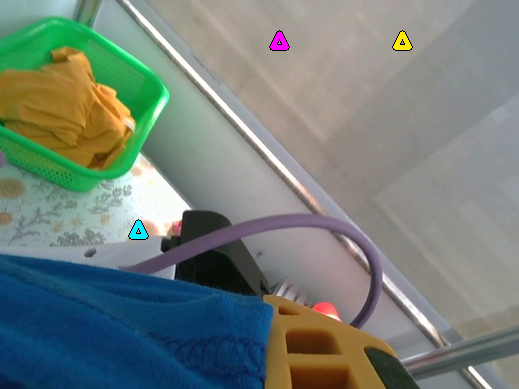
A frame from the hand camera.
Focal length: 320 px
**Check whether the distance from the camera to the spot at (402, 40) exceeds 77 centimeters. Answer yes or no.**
No

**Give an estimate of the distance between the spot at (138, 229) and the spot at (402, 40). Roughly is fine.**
About 55 centimeters apart.

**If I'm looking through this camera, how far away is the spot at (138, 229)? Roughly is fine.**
Estimated at 58 centimeters.

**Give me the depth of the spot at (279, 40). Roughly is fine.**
Estimated at 59 centimeters.

